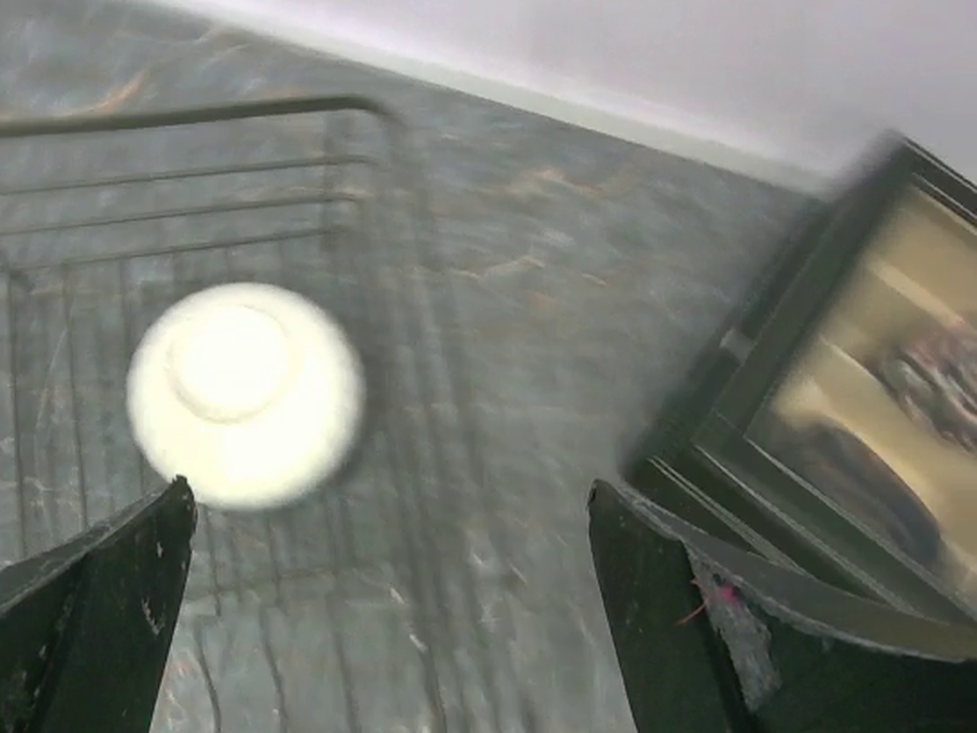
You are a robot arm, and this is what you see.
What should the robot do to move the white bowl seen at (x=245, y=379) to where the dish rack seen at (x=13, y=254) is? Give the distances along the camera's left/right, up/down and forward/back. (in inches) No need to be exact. left by 6 / up by 3 / forward by 4
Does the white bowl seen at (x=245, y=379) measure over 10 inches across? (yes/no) No.
